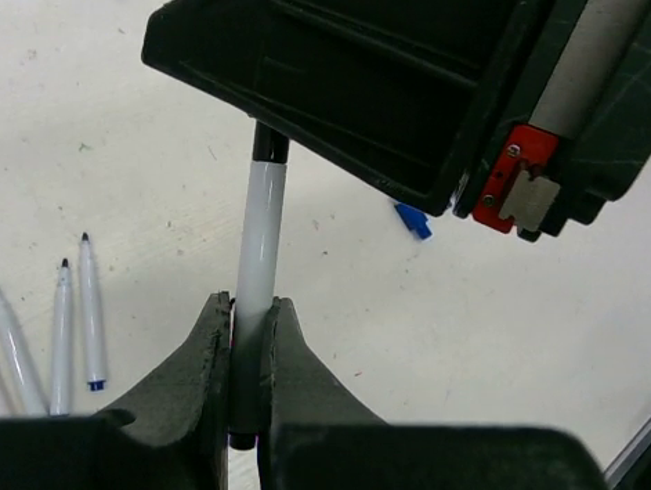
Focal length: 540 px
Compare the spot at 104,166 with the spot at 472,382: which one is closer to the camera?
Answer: The nearer one is the spot at 104,166.
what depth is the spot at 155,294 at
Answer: Approximately 31.6 centimetres.
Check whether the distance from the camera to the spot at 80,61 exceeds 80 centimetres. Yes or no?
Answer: no
